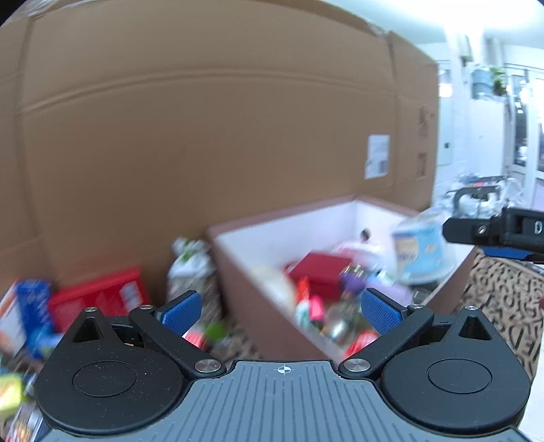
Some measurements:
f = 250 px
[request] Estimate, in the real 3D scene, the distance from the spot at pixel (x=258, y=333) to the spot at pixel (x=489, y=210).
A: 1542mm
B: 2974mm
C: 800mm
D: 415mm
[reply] C: 800mm
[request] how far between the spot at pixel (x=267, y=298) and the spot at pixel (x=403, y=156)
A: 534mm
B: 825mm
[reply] A: 534mm
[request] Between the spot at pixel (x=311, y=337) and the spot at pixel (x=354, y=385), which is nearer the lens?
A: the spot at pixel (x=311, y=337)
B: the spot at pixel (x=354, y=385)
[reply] B: the spot at pixel (x=354, y=385)
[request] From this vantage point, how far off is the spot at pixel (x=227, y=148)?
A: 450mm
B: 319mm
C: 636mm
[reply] B: 319mm
